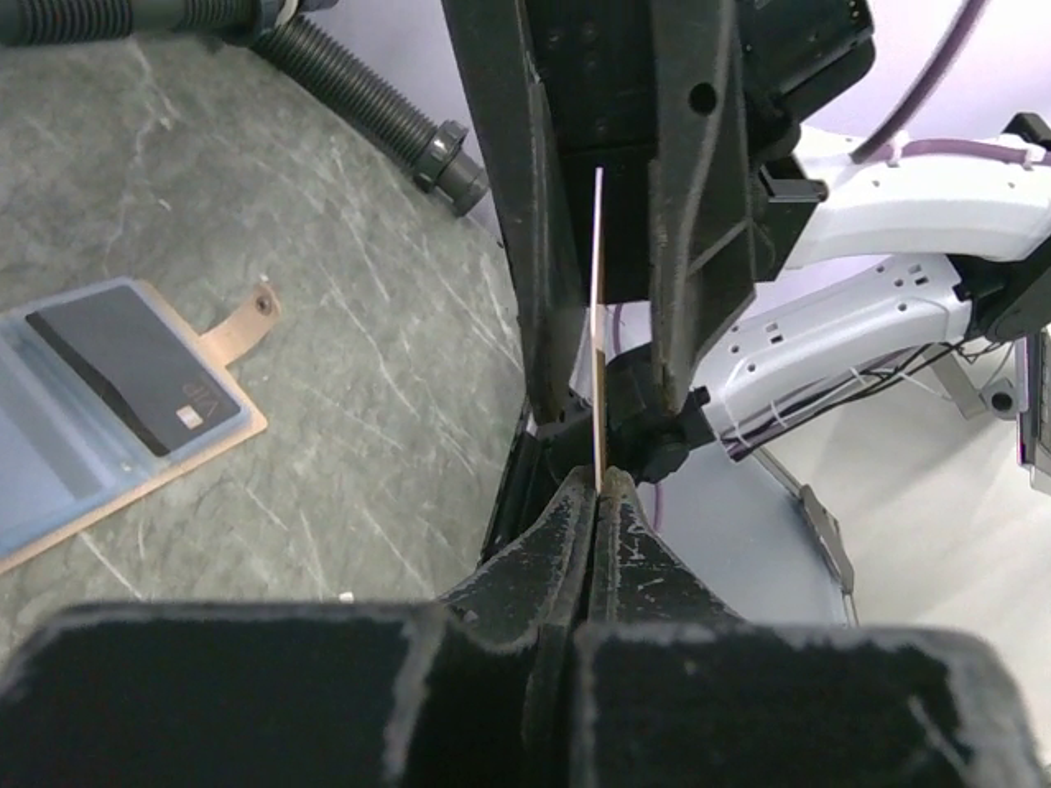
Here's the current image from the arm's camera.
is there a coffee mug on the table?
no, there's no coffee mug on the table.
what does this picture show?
a robot gripper holds a thin, flat item edge-on, with another black gripper close by and an open card holder on a marbled green-grey surface.
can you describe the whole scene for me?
black gripper fingers pinch a thin flat object in the middle of the view, right by a second black gripper. on the left, an open light-blue and tan card holder with a dark card in it lies on a green-grey marbled surface, near a black ribbed hose. white robot arm sections with purple and black cables are on the right, with a pale floor behind them.
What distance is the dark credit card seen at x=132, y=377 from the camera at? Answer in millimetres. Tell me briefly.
Maybe 340 mm.
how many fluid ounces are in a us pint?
there are 16 us fluid ounces in a us pint.
